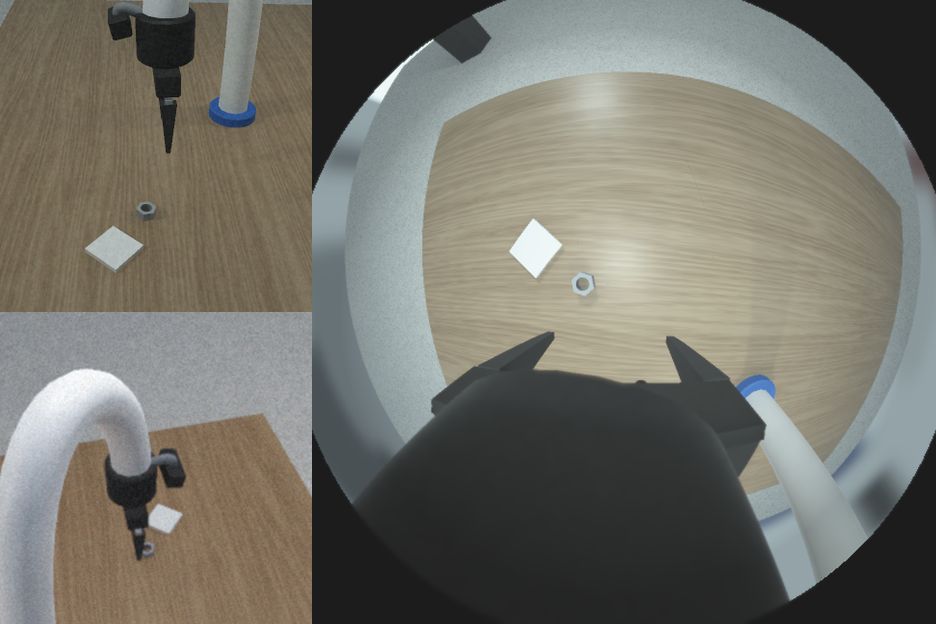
### How far does the camera sit from the nut at pixel [577, 286]? I need it in inches. A rough figure will do.
I'd say 10in.

### Estimate the camera's range to the tile at pixel [535, 248]. I need it in inches. A rough figure will do.
Depth: 9in.

### Could you estimate how far the surface at [758, 484] is from the camera? I need it in inches. A rough figure will do.
It's about 15in away.

### Depth estimate for the surface at [593, 337], please. I need it in inches. A rough figure will do.
The camera is 11in from the surface at [593, 337].

### If you measured from the camera, would the surface at [756, 453] or the surface at [764, 334] be closer?
The surface at [764, 334] is nearer the lens.

### Please estimate how far the tile at pixel [535, 248] lies from the surface at [764, 334]. I need it in inches. A rough figure will do.
Around 14in.

### Depth reading at the surface at [566, 366]? I need it in inches. A rough figure will do.
About 11in from the camera.

